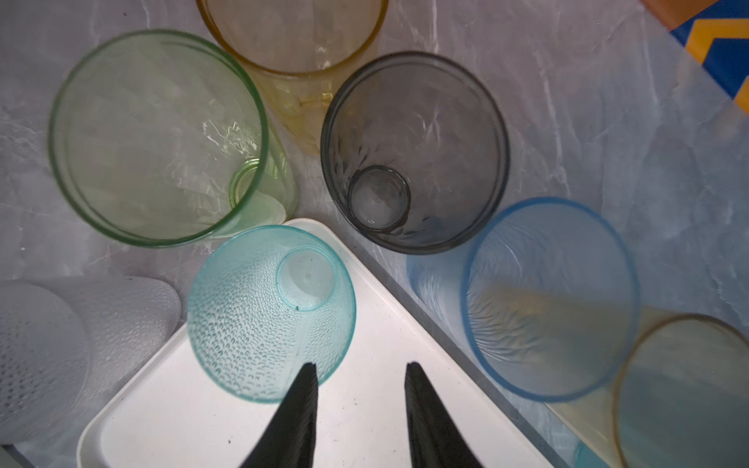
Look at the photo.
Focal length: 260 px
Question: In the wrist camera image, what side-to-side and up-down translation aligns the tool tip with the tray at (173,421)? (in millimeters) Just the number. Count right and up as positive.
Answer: (-164, -155)

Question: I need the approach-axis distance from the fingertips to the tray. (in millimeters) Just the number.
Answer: 71

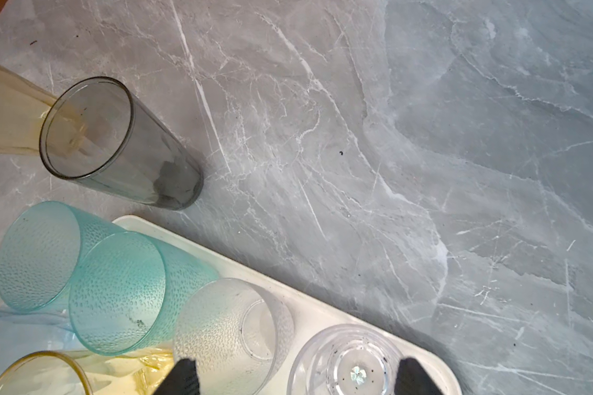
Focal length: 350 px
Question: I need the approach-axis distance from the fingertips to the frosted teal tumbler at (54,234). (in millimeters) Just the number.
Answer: 168

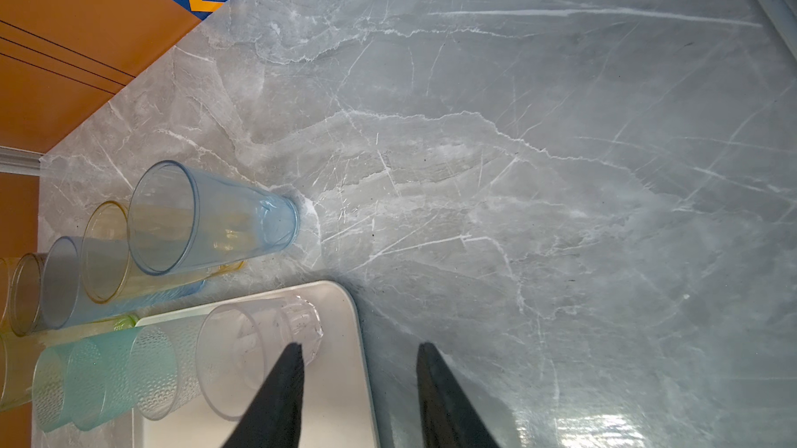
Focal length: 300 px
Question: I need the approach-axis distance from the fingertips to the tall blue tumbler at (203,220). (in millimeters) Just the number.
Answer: 124

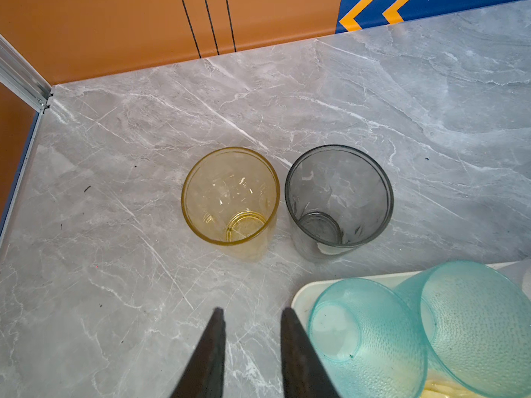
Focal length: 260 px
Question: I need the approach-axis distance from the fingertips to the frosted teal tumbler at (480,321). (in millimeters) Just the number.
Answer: 52

